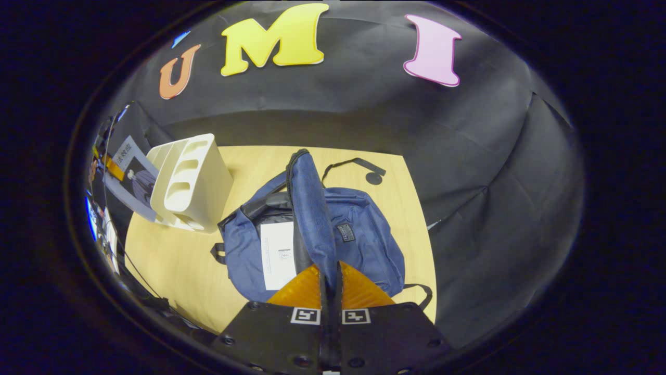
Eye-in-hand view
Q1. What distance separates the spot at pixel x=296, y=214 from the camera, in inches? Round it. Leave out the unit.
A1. 6

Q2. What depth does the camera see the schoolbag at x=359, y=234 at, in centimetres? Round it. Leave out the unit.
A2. 37

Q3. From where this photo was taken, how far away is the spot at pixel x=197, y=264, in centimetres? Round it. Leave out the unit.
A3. 35

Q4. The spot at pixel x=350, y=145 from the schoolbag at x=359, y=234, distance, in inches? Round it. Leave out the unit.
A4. 16

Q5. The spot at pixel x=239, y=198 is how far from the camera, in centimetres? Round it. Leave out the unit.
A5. 49

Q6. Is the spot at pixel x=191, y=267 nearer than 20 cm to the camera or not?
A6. no

